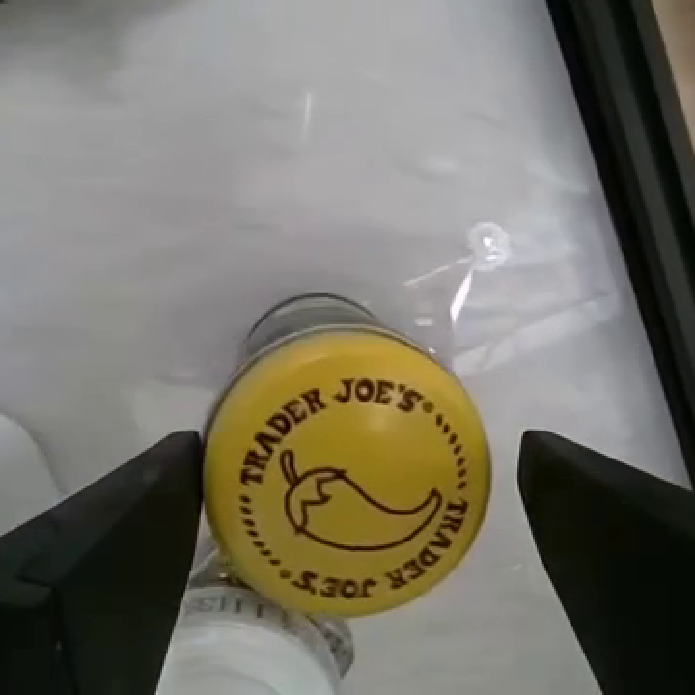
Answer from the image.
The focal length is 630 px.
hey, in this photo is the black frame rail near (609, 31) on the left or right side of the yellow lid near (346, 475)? Right
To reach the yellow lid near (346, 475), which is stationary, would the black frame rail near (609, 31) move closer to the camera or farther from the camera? Closer
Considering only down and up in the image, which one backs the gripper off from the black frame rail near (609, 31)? Down
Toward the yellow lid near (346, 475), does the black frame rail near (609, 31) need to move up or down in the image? Down
